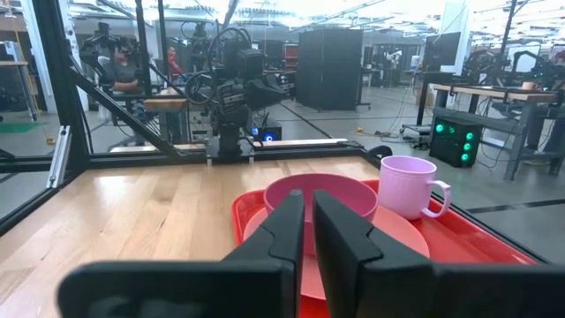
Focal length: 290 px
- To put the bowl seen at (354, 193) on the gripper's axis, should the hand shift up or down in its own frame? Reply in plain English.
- In the gripper frame, the vertical direction toward the bowl seen at (354, 193) is down.
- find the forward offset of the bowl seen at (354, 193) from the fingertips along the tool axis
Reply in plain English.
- The fingertips would come level with the bowl seen at (354, 193) after a forward move of 0.284 m.
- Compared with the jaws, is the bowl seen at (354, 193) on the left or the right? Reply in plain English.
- The bowl seen at (354, 193) is positioned to the gripper's right.
